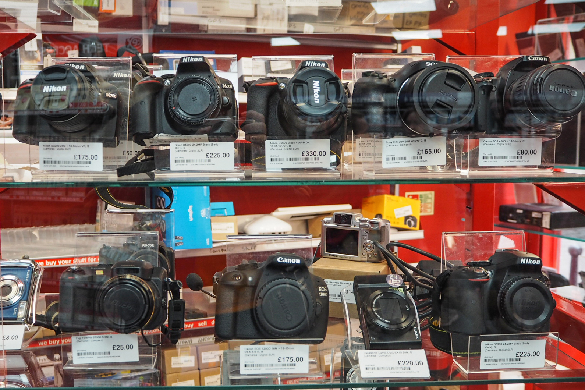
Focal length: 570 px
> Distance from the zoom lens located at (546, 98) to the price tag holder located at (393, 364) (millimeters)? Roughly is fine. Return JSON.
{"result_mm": 320}
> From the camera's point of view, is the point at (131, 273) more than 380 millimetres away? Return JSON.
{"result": true}
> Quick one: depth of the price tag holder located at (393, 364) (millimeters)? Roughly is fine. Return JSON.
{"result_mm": 623}
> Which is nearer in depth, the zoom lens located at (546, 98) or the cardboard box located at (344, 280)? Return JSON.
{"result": "zoom lens"}
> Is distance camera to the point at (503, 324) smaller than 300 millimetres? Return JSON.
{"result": false}
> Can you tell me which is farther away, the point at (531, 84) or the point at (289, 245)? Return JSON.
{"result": "point at (289, 245)"}
